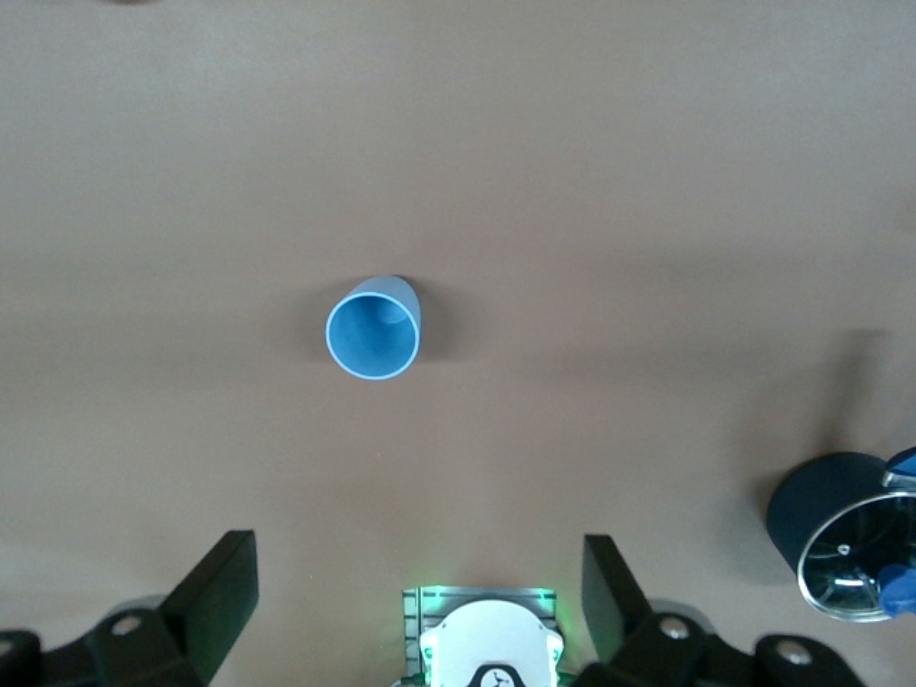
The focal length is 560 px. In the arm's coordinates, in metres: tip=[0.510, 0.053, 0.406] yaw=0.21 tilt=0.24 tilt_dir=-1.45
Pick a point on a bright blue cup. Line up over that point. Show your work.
Bright blue cup: pixel (374, 325)
Going straight down, the gripper lands at: (454, 264)
Gap right in the image ~ -0.079 m
Gap up in the image ~ -0.055 m
Image right, in the arm's axes = (cos(yaw), sin(yaw)) = (cos(0.21), sin(0.21)) = (0.978, 0.208)
Image up, in the arm's axes = (-sin(yaw), cos(yaw)) = (-0.208, 0.978)
Move = gap right * image right + gap up * image up = -0.079 * (0.978, 0.208) + (-0.055) * (-0.208, 0.978) = (-0.066, -0.070) m
New position = tip + move = (0.510, 0.053) + (-0.066, -0.070) = (0.444, -0.017) m
Distance to move = sqrt((-0.066)**2 + (-0.070)**2) = 0.096 m
Already lined up (within 0.02 m)? 0.096 >= 0.02, so no
